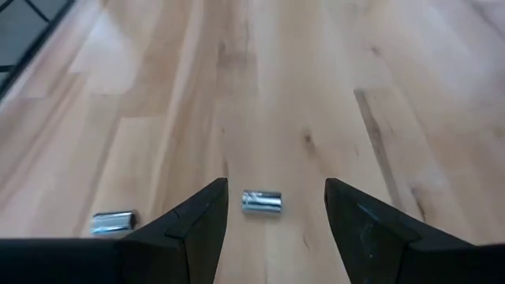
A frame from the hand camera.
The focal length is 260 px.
Q1. Please find the distance between the short silver cylinder located at x=260, y=201 and the gripper's fingertips. Tell me briefly.
A1. It measures 6.6 cm.

